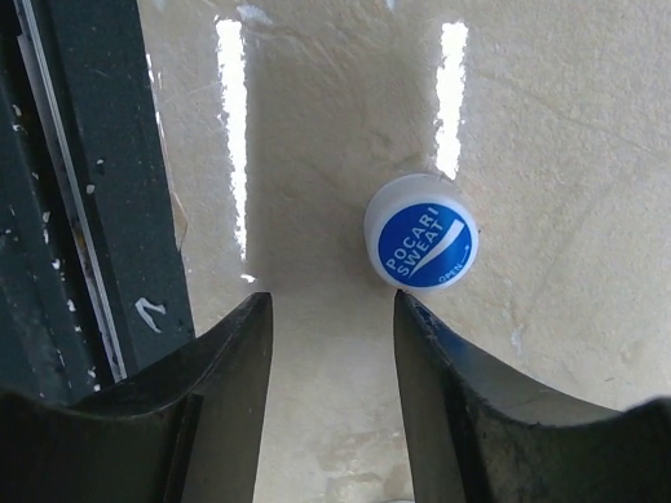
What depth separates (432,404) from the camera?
0.285 feet

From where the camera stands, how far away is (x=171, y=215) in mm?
148

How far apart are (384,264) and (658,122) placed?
0.082 m

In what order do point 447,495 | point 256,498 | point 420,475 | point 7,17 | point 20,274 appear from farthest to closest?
1. point 256,498
2. point 20,274
3. point 7,17
4. point 420,475
5. point 447,495

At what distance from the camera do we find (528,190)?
14.2cm

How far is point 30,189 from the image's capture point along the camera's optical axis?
140mm

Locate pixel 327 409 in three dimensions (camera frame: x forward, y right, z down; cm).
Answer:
(18.0, -0.3, 5.5)

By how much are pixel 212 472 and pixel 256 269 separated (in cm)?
8.2

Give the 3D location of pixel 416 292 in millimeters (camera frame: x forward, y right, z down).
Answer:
(157, 25, 13)

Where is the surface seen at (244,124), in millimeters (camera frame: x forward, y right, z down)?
(135, -24, -34)

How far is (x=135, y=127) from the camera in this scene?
5.35 inches

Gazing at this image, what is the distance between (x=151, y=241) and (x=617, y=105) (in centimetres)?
13.5

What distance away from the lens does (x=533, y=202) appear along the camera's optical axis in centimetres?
14.3

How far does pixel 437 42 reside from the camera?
0.409 feet

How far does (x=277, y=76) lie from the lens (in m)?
0.129

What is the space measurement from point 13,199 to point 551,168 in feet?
0.493

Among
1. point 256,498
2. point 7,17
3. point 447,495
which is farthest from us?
point 256,498

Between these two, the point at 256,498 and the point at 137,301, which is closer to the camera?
the point at 137,301

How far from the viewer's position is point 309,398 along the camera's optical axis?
0.582 ft

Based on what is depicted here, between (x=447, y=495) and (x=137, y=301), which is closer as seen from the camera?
(x=447, y=495)

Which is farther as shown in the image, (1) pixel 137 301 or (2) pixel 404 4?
(1) pixel 137 301

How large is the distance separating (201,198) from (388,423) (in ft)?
0.336

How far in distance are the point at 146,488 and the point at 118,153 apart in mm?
105
